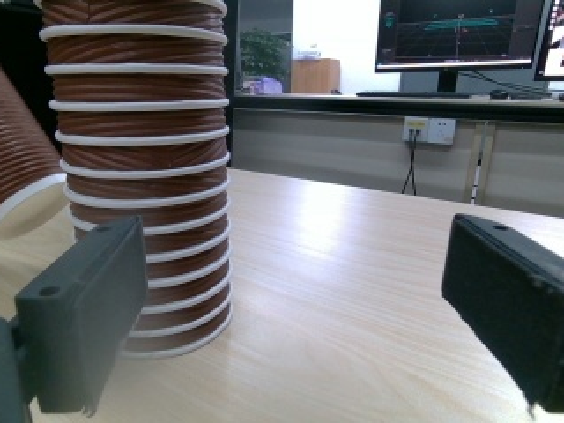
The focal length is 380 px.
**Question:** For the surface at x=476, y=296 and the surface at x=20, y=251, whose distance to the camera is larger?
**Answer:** the surface at x=20, y=251

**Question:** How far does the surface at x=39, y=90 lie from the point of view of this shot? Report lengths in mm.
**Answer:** 1191mm

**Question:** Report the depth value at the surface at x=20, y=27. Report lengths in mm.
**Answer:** 1120mm

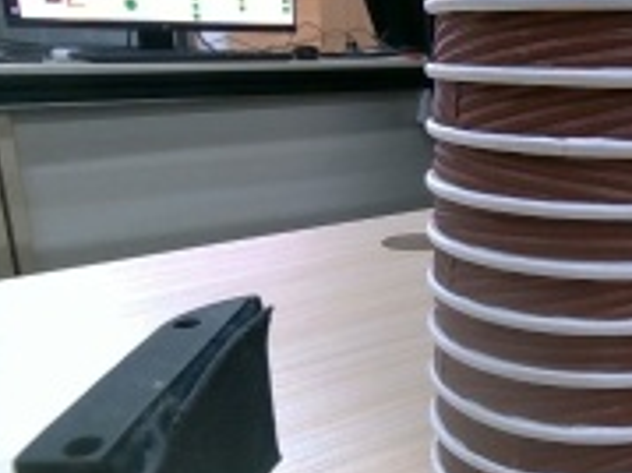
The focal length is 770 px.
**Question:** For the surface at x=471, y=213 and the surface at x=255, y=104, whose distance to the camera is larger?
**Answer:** the surface at x=255, y=104

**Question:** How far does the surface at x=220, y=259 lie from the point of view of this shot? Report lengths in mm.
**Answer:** 526mm

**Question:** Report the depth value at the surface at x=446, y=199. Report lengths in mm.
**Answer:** 196mm

